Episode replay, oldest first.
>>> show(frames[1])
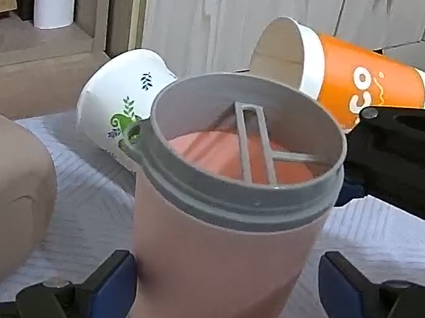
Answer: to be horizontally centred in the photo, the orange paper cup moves left.
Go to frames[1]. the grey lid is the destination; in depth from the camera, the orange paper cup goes closer
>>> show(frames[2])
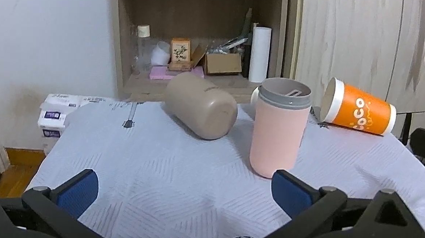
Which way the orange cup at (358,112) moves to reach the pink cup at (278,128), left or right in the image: left.
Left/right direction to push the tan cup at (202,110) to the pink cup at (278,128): right.
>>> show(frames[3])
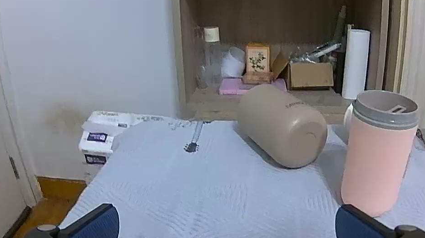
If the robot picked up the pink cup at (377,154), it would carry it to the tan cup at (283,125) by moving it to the left in the frame.
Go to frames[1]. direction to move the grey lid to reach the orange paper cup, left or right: right
